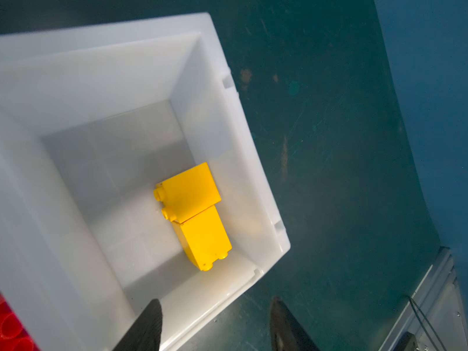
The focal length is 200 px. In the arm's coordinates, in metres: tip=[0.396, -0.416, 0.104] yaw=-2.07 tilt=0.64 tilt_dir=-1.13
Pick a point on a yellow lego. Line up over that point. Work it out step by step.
Yellow lego: at (202, 234)
Spot straight below the gripper: (173, 252)
Offset right in the picture ≈ 0.014 m
Offset up in the picture ≈ 0.019 m
Picture right, in the arm's axes = (cos(yaw), sin(yaw)) = (cos(-2.07), sin(-2.07)) = (-0.479, -0.878)
Picture up, in the arm's axes = (-sin(yaw), cos(yaw)) = (0.878, -0.479)
Move = offset right × picture right + offset up × picture up = 0.014 × (-0.479, -0.878) + 0.019 × (0.878, -0.479) = (0.010, -0.021) m
New position = tip + move = (0.396, -0.416) + (0.010, -0.021) = (0.406, -0.437) m
Length of the move = √(0.010² + (-0.021)²) = 0.023 m
Lined up already (within 0.02 m)? 0.023 ≥ 0.02, so no
